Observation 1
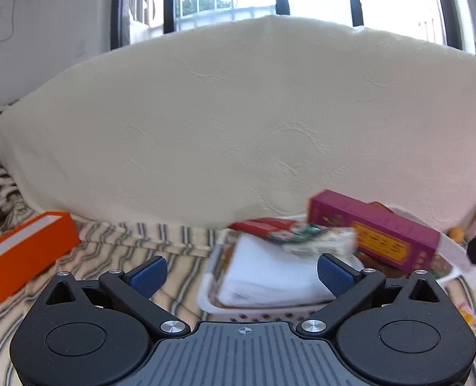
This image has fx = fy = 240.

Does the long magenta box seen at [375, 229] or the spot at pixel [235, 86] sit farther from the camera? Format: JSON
{"value": "spot at pixel [235, 86]"}
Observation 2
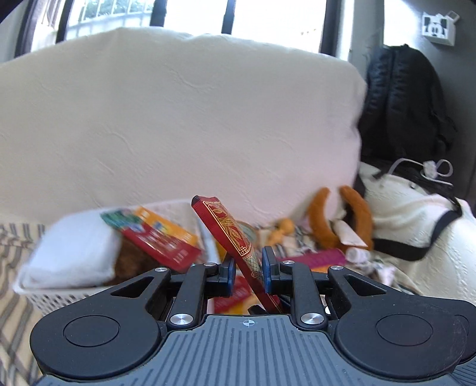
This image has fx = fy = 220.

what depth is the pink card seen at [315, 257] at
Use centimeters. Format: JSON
{"value_cm": 44.5}
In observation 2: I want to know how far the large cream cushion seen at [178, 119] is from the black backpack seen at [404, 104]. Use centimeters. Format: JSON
{"value_cm": 62.7}
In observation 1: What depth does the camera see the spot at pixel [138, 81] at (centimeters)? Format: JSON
{"value_cm": 49.8}
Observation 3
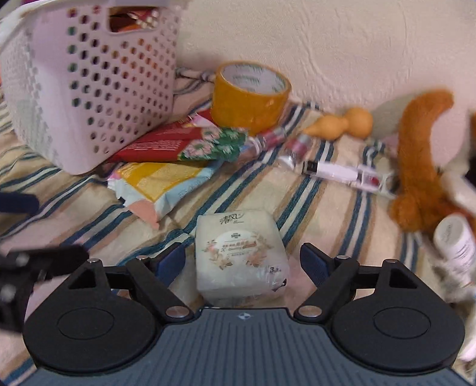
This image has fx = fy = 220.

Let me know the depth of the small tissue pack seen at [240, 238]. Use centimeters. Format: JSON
{"value_cm": 12.5}
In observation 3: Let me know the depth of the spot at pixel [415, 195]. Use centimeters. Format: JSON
{"value_cm": 16.7}
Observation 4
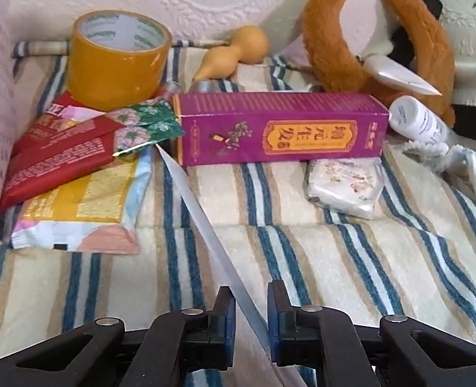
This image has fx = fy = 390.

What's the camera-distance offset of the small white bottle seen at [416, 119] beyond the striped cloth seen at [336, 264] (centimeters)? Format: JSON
{"value_cm": 7.5}
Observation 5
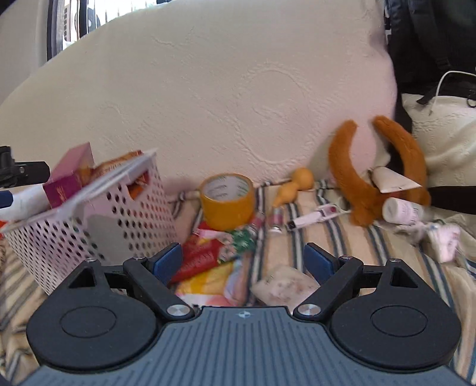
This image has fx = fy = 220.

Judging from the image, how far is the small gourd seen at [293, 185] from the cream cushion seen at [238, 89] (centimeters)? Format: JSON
{"value_cm": 20.1}
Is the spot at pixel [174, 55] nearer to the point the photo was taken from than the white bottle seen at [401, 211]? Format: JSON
{"value": false}
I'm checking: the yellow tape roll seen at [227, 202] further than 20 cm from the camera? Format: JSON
{"value": true}
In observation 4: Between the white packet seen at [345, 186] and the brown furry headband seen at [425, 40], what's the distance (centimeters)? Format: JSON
{"value_cm": 23.8}
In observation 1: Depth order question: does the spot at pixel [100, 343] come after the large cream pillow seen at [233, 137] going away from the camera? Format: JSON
{"value": false}
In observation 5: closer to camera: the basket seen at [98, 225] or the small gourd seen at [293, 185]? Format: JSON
{"value": "basket"}
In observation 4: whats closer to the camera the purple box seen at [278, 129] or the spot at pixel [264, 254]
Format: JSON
{"value": "spot at pixel [264, 254]"}
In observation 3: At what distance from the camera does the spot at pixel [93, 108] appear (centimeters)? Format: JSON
{"value_cm": 15.9}
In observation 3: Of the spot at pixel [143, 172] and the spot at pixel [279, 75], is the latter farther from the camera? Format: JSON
{"value": true}
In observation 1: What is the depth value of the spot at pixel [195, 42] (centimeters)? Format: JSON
{"value_cm": 45.9}
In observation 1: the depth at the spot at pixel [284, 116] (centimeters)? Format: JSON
{"value_cm": 46.3}
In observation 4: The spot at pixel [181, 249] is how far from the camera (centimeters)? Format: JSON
{"value_cm": 23.3}
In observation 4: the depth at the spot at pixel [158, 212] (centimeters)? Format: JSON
{"value_cm": 25.7}
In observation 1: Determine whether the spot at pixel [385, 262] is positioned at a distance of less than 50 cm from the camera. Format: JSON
{"value": true}
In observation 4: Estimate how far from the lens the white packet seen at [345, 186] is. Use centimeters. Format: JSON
{"value_cm": 29.7}
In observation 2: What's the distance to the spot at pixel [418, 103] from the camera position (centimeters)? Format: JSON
{"value_cm": 47.3}
